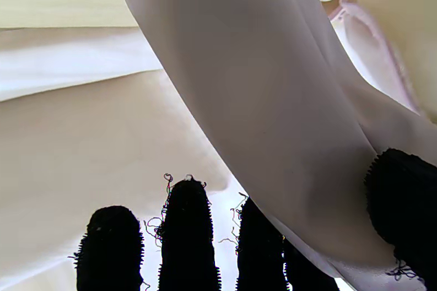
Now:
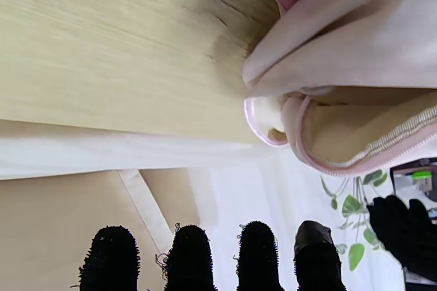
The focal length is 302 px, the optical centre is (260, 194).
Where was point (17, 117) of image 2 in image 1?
[43, 22]
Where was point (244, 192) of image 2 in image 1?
hidden
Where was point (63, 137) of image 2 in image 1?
[92, 40]
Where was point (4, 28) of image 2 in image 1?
out of view
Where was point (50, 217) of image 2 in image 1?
[99, 123]
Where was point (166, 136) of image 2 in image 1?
hidden
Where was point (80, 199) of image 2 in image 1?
[122, 104]
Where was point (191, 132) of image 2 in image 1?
hidden
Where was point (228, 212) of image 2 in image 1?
hidden
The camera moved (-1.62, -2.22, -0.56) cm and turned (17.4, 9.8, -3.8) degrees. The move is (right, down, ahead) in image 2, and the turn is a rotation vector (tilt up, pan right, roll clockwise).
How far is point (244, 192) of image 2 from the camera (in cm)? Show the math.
Same point in image 1: hidden, so can't triangulate
Depth ≈ 66.7 cm
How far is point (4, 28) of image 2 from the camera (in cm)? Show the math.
Same point in image 1: out of view, so can't triangulate
Depth ≈ 20.9 cm
